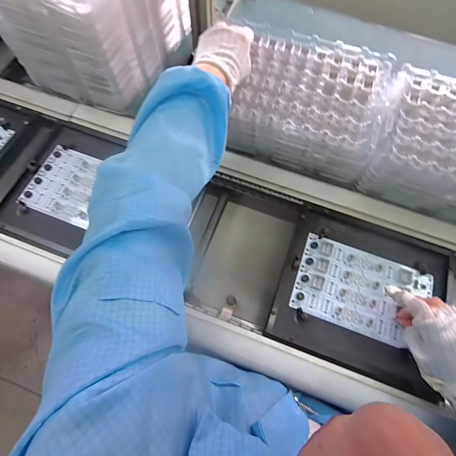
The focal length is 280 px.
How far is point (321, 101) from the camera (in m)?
0.45
